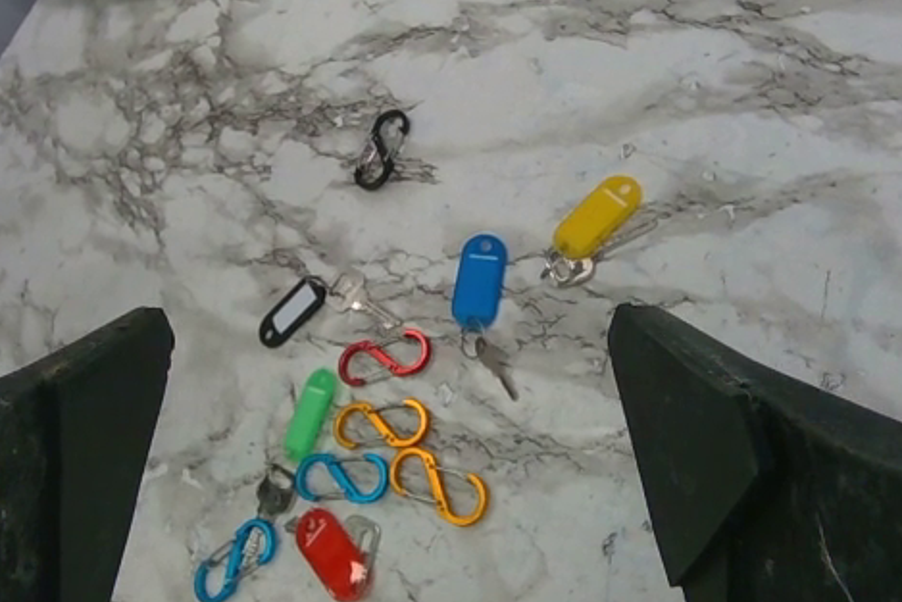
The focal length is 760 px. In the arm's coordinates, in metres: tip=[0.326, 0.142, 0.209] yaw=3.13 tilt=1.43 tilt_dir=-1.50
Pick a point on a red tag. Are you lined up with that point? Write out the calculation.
Red tag: at (341, 568)
Where the gripper would land if lowered vertically: (631, 490)
Gap right in the picture ≈ -0.133 m
Gap up in the picture ≈ -0.022 m
Picture right, in the arm's axes = (cos(yaw), sin(yaw)) = (cos(3.13), sin(3.13)) = (-1.000, 0.012)
Picture up, in the arm's axes = (-sin(yaw), cos(yaw)) = (-0.012, -1.000)
Move = gap right × picture right + gap up × picture up = -0.133 × (-1.000, 0.012) + (-0.022) × (-0.012, -1.000) = (0.133, 0.020) m
Goal = tip + move = (0.326, 0.142) + (0.133, 0.020) = (0.459, 0.162) m
Length of the move = √(0.133² + 0.020²) = 0.134 m
Lined up (within 0.02 m)? 0.134 ≥ 0.02, so no
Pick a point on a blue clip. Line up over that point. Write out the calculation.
Blue clip: at (231, 554)
Where the gripper would land if lowered vertically: (631, 490)
Gap right in the picture ≈ -0.198 m
Gap up in the picture ≈ -0.011 m
Picture right, in the arm's axes = (cos(yaw), sin(yaw)) = (cos(3.13), sin(3.13)) = (-1.000, 0.012)
Picture up, in the arm's axes = (-sin(yaw), cos(yaw)) = (-0.012, -1.000)
Move = gap right × picture right + gap up × picture up = -0.198 × (-1.000, 0.012) + (-0.011) × (-0.012, -1.000) = (0.198, 0.009) m
Goal = tip + move = (0.326, 0.142) + (0.198, 0.009) = (0.524, 0.151) m
Length of the move = √(0.198² + 0.009²) = 0.198 m
Lined up already (within 0.02 m)? 0.198 ≥ 0.02, so no
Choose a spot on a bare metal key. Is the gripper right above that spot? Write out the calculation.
Bare metal key: at (347, 295)
Where the gripper would land if lowered vertically: (631, 490)
Gap right in the picture ≈ -0.136 m
Gap up in the picture ≈ 0.114 m
Picture right, in the arm's axes = (cos(yaw), sin(yaw)) = (cos(3.13), sin(3.13)) = (-1.000, 0.012)
Picture up, in the arm's axes = (-sin(yaw), cos(yaw)) = (-0.012, -1.000)
Move = gap right × picture right + gap up × picture up = -0.136 × (-1.000, 0.012) + 0.114 × (-0.012, -1.000) = (0.135, -0.116) m
Goal = tip + move = (0.326, 0.142) + (0.135, -0.116) = (0.461, 0.026) m
Length of the move = √(0.135² + (-0.116)²) = 0.178 m
Lined up (within 0.02 m)? 0.178 ≥ 0.02, so no
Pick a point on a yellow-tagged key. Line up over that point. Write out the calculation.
Yellow-tagged key: at (606, 208)
Where the gripper would land if lowered vertically: (631, 490)
Gap right in the picture ≈ 0.009 m (measured in the arm's xy plane; from this camera angle, the point appears left of the landing spot)
Gap up in the picture ≈ 0.124 m
Picture right, in the arm's axes = (cos(yaw), sin(yaw)) = (cos(3.13), sin(3.13)) = (-1.000, 0.012)
Picture up, in the arm's axes = (-sin(yaw), cos(yaw)) = (-0.012, -1.000)
Move = gap right × picture right + gap up × picture up = 0.009 × (-1.000, 0.012) + 0.124 × (-0.012, -1.000) = (-0.010, -0.124) m
Goal = tip + move = (0.326, 0.142) + (-0.010, -0.124) = (0.316, 0.018) m
Length of the move = √((-0.010)² + (-0.124)²) = 0.124 m
Lined up already (within 0.02 m)? 0.124 ≥ 0.02, so no
